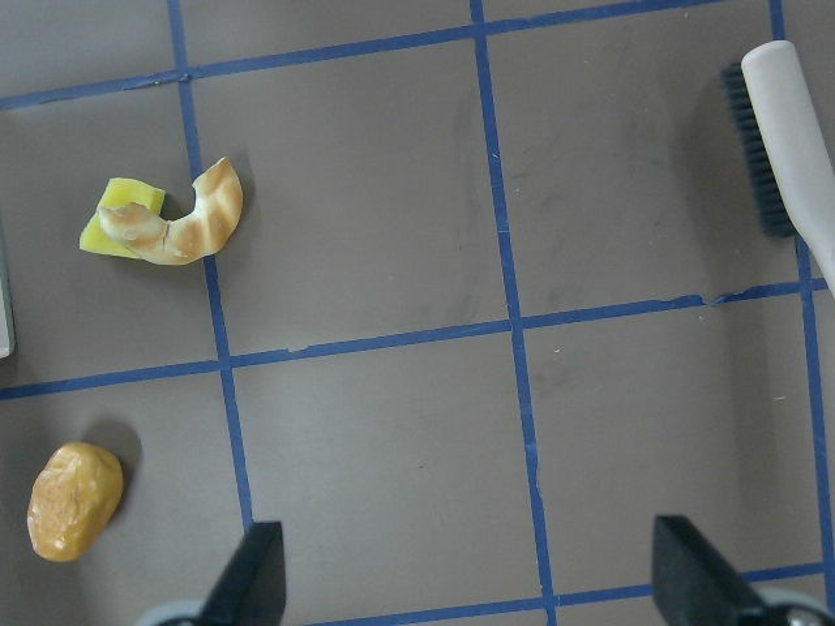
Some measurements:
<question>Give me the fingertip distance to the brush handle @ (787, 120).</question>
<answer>43 centimetres.</answer>
